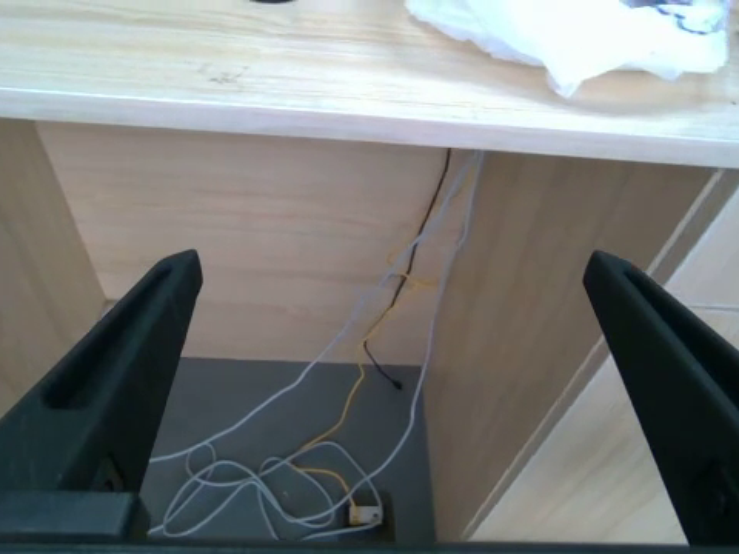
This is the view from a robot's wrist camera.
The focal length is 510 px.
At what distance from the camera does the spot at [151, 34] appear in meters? 0.343 m.
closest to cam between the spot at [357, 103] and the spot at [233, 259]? The spot at [357, 103].
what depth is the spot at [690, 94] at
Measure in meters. 0.354 m.
